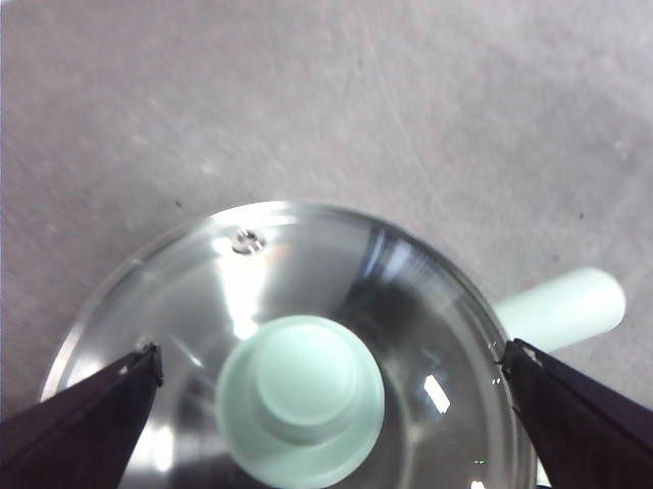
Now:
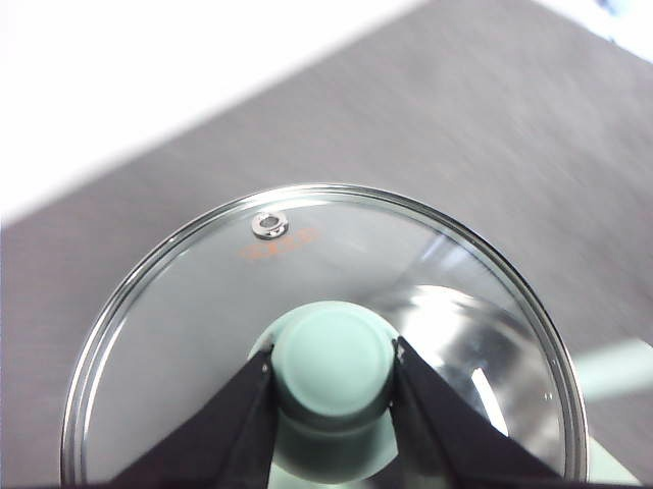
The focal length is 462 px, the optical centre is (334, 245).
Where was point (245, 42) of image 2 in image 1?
out of view
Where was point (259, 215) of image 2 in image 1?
moved
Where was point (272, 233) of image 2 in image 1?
moved
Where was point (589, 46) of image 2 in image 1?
out of view
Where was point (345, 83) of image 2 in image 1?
out of view
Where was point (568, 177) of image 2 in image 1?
[481, 79]
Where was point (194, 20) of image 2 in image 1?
out of view
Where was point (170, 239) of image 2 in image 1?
moved
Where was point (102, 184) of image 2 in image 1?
out of view
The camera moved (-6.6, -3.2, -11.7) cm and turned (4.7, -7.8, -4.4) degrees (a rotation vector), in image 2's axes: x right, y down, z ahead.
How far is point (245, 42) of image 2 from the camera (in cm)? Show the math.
Same point in image 1: out of view, so can't triangulate
Depth by eye ≈ 60.4 cm
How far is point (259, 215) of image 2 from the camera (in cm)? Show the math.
Same point in image 1: it moved, so can't triangulate
Depth by eye ≈ 17.4 cm
